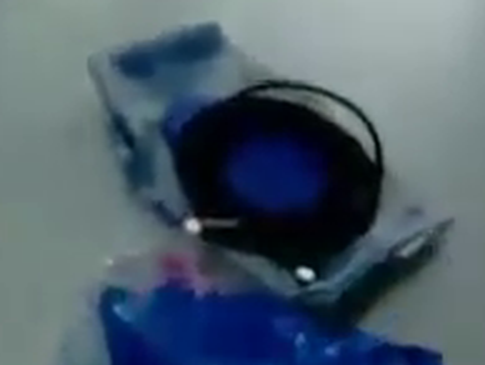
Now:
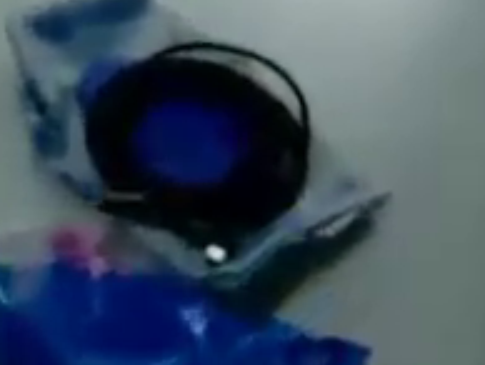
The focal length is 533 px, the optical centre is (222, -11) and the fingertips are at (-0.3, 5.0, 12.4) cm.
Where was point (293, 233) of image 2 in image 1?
[374, 255]
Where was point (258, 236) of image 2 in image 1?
[341, 258]
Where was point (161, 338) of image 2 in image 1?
[264, 350]
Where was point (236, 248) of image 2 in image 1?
[322, 269]
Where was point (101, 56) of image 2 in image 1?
[182, 93]
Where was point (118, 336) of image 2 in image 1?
[228, 348]
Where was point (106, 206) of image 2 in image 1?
[203, 232]
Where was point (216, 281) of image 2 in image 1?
[309, 298]
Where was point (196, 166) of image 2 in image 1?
[282, 196]
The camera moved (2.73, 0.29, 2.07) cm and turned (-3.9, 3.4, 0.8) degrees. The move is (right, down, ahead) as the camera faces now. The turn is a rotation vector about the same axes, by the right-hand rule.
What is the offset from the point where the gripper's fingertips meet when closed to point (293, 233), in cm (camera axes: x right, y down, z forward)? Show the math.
Match in image 1: (374, 255)
Lens distortion: too large to triangulate
Estimated depth ≈ 19.7 cm
Right of the camera ≈ 2.8 cm
Down from the camera ≈ 9.8 cm
From the fingertips = (right, down, depth) - fingertips = (2.8, 9.8, 19.7) - (-0.3, 5.0, 12.4) = (3.1, 4.8, 7.3) cm
If I closed now, would that point be between the fingertips? no
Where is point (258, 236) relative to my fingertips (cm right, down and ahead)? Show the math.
Match in image 1: (341, 258)
Lens distortion: too large to triangulate
Estimated depth ≈ 20.4 cm
Right of the camera ≈ 1.5 cm
Down from the camera ≈ 10.2 cm
From the fingertips = (right, down, depth) - fingertips = (1.5, 10.2, 20.4) - (-0.3, 5.0, 12.4) = (1.8, 5.2, 8.0) cm
If I closed now, would that point be between the fingertips? no
